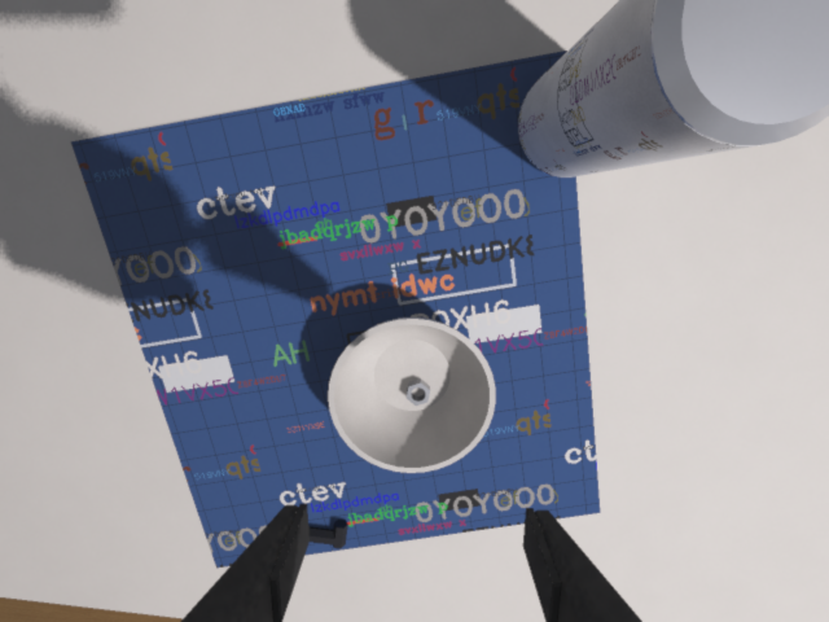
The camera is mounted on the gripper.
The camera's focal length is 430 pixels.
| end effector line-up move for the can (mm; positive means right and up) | (59, 119) |
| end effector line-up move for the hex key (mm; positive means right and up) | (-57, -112) |
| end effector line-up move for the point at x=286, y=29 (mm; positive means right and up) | (-65, 179) |
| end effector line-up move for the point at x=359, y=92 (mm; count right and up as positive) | (-30, 150) |
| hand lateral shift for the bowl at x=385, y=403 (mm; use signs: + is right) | -20 |
